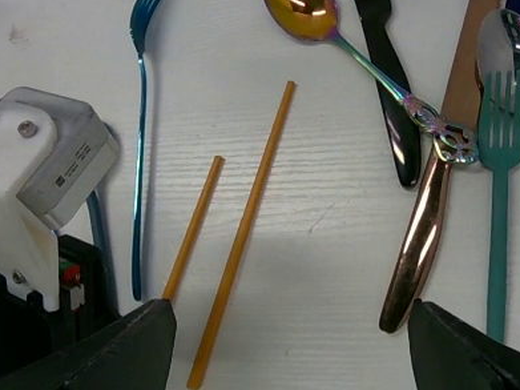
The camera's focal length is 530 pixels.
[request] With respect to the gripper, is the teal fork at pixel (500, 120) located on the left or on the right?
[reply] Right.
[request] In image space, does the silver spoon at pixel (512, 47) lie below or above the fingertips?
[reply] Above.
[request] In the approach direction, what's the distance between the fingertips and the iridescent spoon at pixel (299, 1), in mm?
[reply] 210 millimeters.
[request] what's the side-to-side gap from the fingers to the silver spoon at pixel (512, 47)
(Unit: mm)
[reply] Right: 107 millimeters.
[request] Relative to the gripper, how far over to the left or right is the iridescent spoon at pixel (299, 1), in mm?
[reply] Right: 5 millimeters.
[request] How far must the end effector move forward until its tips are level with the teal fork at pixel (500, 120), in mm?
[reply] 136 millimeters.
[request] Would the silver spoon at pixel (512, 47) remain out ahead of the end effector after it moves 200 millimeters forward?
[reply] No.
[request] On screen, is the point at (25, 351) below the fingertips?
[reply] Yes.
